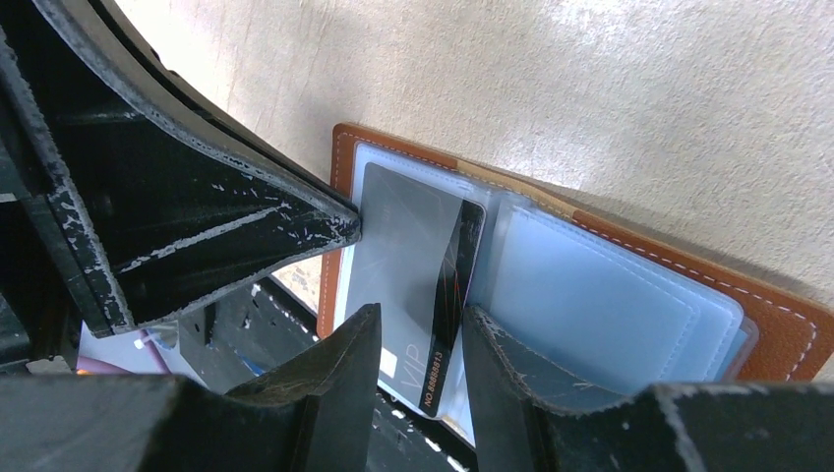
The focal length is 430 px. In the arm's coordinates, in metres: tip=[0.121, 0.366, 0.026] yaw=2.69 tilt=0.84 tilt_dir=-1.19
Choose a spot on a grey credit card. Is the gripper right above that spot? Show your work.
Grey credit card: pixel (413, 245)
Going straight down, the gripper lands at: (431, 311)
Offset right in the image ~ -0.008 m
Offset up in the image ~ 0.023 m
Image right, in the arm's axes = (cos(yaw), sin(yaw)) = (cos(2.69), sin(2.69)) = (-0.900, 0.436)
Image up, in the arm's axes = (-sin(yaw), cos(yaw)) = (-0.436, -0.900)
Move = offset right * image right + offset up * image up = -0.008 * (-0.900, 0.436) + 0.023 * (-0.436, -0.900) = (-0.003, -0.024) m
Target = tip + move = (0.121, 0.366) + (-0.003, -0.024) = (0.118, 0.342) m
Length of the move = sqrt((-0.003)**2 + (-0.024)**2) = 0.024 m
Lined up (within 0.02 m)? 0.024 >= 0.02, so no
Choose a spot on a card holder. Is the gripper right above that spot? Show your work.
Card holder: pixel (629, 295)
Going straight down, the gripper lands at: (431, 311)
Offset right in the image ~ 0.064 m
Offset up in the image ~ 0.022 m
Image right, in the arm's axes = (cos(yaw), sin(yaw)) = (cos(2.69), sin(2.69)) = (-0.900, 0.436)
Image up, in the arm's axes = (-sin(yaw), cos(yaw)) = (-0.436, -0.900)
Move = offset right * image right + offset up * image up = 0.064 * (-0.900, 0.436) + 0.022 * (-0.436, -0.900) = (-0.067, 0.008) m
Target = tip + move = (0.121, 0.366) + (-0.067, 0.008) = (0.054, 0.374) m
Length of the move = sqrt((-0.067)**2 + 0.008**2) = 0.067 m
Lined up (within 0.02 m)? 0.067 >= 0.02, so no
